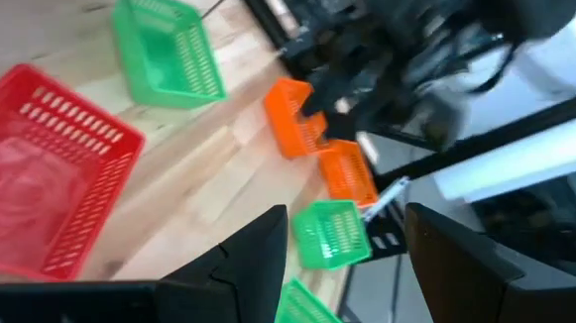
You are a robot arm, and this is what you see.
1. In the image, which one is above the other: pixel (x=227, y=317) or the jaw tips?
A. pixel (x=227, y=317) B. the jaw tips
B.
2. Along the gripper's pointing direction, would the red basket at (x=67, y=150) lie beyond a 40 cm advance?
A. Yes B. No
B.
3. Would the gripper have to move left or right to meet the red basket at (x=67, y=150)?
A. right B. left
B.
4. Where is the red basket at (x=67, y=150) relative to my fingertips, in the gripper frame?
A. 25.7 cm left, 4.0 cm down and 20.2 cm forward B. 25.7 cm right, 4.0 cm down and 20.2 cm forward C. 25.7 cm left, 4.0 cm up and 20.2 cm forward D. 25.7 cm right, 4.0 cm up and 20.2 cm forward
A.
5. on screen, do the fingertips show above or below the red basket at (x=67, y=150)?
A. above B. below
B.
